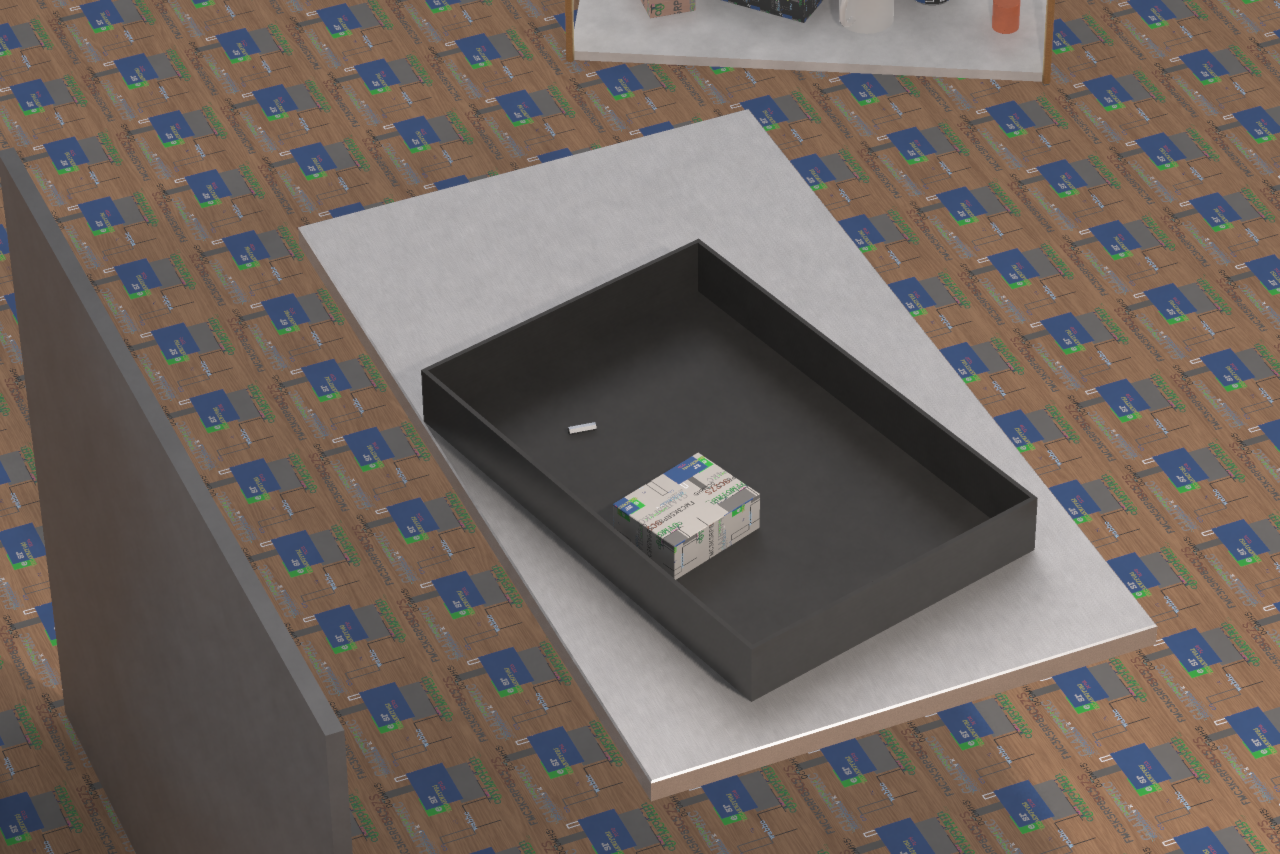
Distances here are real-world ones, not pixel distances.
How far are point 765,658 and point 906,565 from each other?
197 mm

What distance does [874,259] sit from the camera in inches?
257.85

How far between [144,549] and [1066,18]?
240.9 centimetres

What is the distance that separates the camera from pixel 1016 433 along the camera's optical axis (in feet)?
20.48

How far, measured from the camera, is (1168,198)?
6657 millimetres

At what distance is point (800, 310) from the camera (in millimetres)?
5363

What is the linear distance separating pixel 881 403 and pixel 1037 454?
1.09 metres

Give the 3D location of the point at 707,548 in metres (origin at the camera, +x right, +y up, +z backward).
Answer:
(0.074, -0.133, -5.002)

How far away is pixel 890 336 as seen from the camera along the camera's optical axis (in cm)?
532.3

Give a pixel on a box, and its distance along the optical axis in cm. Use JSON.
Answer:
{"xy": [688, 515], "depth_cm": 499.5}

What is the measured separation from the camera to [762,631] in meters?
4.92

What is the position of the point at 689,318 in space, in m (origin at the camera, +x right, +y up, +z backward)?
(0.058, 0.127, -5.348)

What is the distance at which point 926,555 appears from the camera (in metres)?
4.91

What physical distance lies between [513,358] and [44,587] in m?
1.04

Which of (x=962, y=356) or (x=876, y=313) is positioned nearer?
(x=876, y=313)

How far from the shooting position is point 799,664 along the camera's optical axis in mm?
4859

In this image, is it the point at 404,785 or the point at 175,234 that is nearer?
the point at 404,785

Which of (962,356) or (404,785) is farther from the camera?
(962,356)
